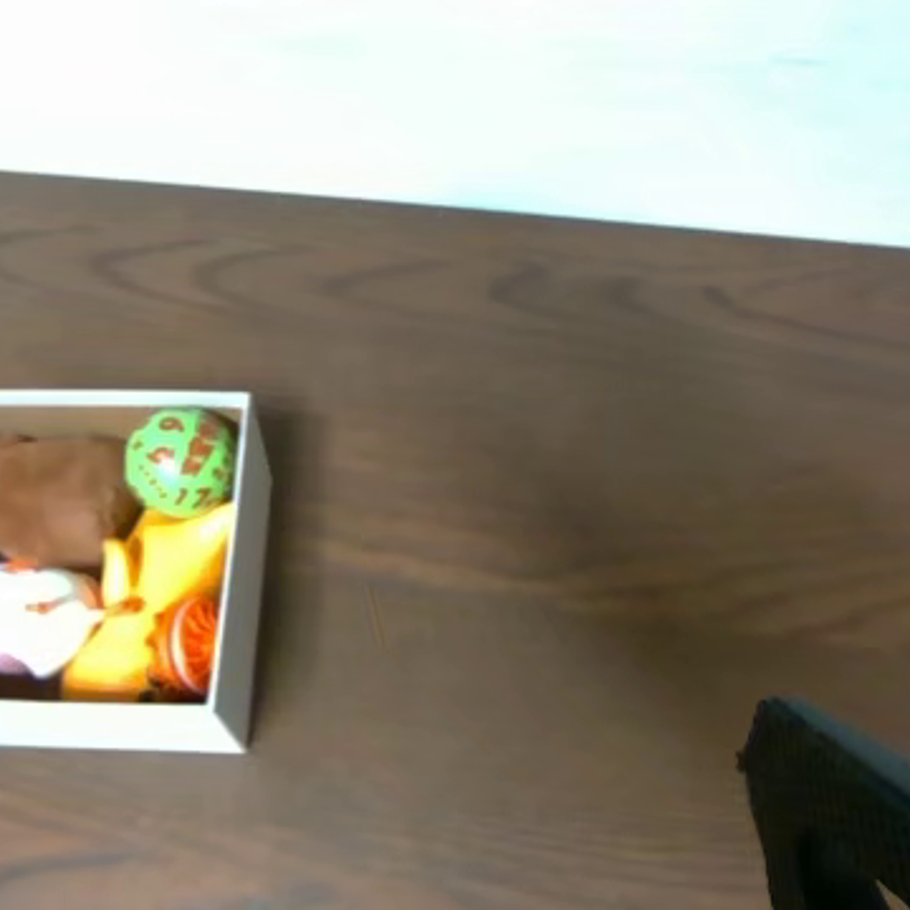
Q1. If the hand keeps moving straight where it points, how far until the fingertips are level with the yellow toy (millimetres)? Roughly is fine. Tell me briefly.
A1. Around 329 millimeters forward.

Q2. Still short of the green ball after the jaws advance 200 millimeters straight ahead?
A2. yes

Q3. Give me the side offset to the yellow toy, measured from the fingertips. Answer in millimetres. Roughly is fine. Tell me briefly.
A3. Close to 109 millimeters left.

